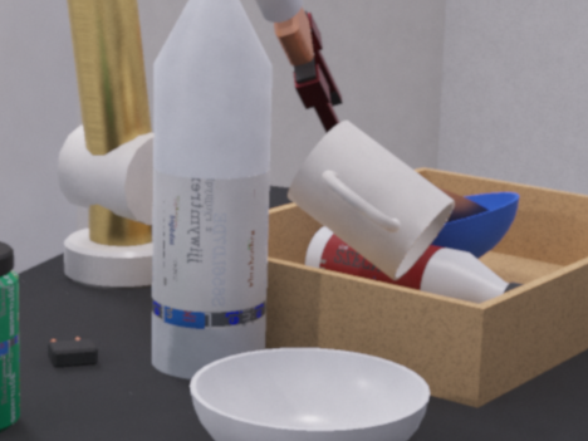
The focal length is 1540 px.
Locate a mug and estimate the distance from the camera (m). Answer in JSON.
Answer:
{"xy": [370, 199], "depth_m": 1.227}

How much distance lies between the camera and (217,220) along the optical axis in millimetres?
1130

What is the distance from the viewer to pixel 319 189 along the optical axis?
1.240 m

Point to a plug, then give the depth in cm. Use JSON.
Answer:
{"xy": [72, 353], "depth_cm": 117.6}

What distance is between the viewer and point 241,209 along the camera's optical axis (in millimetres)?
1136

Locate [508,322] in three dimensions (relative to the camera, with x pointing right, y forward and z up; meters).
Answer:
(0.158, 1.135, -0.075)

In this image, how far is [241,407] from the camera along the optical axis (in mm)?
1052

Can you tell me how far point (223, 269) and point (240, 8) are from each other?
0.634 feet

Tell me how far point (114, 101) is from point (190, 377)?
12.10 inches

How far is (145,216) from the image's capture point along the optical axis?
138.1cm

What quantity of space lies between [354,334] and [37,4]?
793mm

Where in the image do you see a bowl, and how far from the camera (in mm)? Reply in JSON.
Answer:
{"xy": [309, 403], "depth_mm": 1070}

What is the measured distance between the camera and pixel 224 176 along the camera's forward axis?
3.687 feet

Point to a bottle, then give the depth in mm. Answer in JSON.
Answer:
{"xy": [210, 180], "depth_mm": 1123}

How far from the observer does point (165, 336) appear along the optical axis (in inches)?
45.86

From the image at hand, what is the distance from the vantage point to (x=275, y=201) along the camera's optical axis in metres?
1.747

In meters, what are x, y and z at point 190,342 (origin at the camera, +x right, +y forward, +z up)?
(-0.078, 1.154, -0.091)
